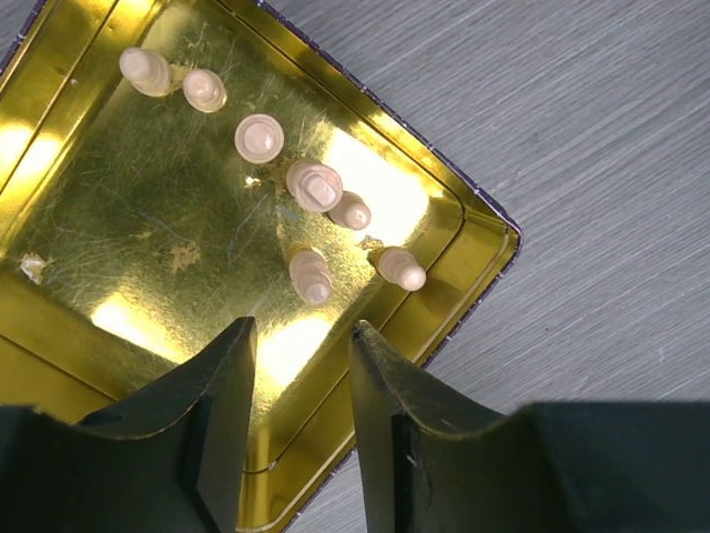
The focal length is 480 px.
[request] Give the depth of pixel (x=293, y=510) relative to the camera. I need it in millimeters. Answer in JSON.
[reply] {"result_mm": 190}
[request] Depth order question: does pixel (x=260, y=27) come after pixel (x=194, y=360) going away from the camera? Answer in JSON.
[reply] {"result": true}
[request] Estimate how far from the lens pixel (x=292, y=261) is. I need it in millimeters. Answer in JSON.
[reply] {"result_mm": 207}
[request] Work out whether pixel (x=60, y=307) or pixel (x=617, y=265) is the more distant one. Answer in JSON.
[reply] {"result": "pixel (x=617, y=265)"}
